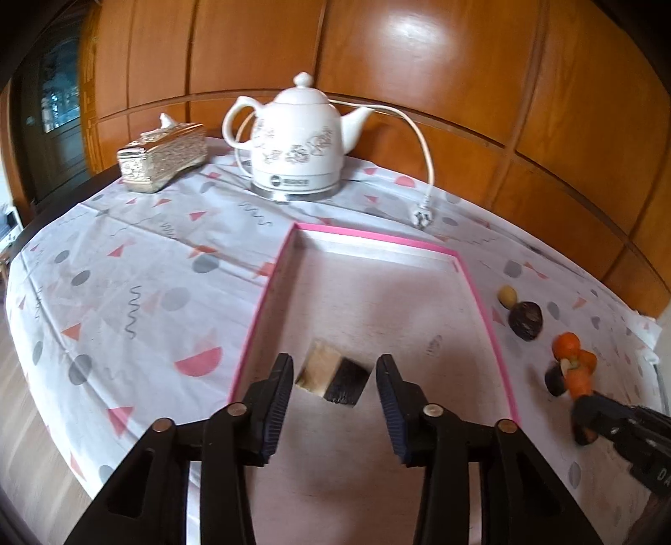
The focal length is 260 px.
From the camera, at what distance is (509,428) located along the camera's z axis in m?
0.06

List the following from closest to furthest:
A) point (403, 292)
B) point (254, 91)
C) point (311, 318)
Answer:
point (311, 318), point (403, 292), point (254, 91)

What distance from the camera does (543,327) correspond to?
25.7 cm

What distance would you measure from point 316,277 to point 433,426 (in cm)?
19.3

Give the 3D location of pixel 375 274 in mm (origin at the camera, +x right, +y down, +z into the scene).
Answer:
(44, -18, 260)

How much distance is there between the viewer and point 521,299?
0.29m

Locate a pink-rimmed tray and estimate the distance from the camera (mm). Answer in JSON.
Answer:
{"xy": [426, 307], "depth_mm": 237}

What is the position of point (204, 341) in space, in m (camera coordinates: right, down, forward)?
(-0.101, 0.039, 0.182)

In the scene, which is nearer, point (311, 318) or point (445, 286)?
point (311, 318)

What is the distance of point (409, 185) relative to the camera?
414mm

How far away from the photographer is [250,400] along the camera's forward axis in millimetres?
86

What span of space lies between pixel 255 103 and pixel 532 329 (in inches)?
18.91

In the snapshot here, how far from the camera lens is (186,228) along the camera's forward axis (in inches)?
11.39

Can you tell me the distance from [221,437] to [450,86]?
520 millimetres

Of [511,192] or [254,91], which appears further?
[254,91]

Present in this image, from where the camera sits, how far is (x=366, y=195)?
409 mm

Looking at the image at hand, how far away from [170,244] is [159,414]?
0.675ft

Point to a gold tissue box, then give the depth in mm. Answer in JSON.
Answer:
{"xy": [164, 155], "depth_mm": 347}

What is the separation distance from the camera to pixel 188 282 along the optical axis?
0.735ft

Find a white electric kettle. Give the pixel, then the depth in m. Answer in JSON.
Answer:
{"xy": [294, 146], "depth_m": 0.307}
